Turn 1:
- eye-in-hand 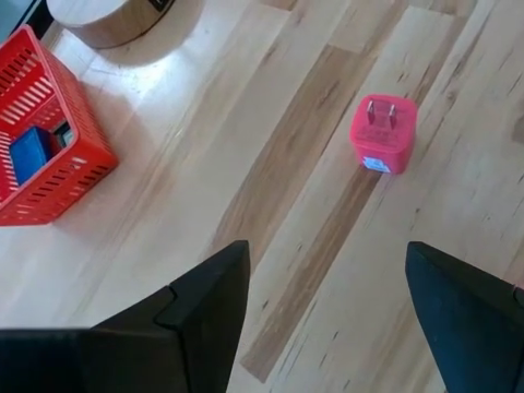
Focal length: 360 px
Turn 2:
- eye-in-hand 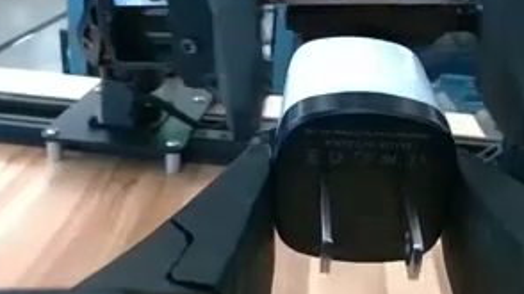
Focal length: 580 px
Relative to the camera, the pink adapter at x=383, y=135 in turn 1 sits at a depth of 8 inches.
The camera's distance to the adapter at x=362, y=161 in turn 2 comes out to 4 inches.
